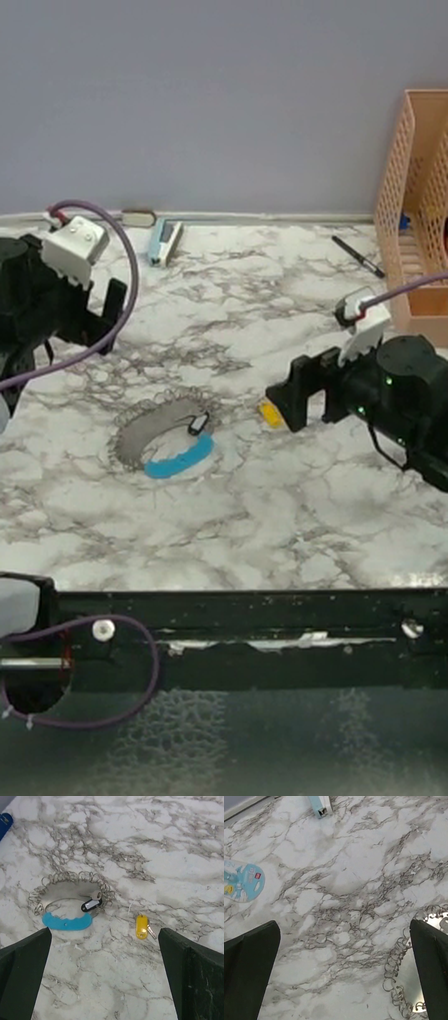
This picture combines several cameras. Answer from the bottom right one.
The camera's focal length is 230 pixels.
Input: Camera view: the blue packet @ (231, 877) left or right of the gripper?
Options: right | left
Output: left
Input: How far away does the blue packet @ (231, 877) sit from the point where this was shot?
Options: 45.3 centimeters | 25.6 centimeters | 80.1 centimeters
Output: 45.3 centimeters
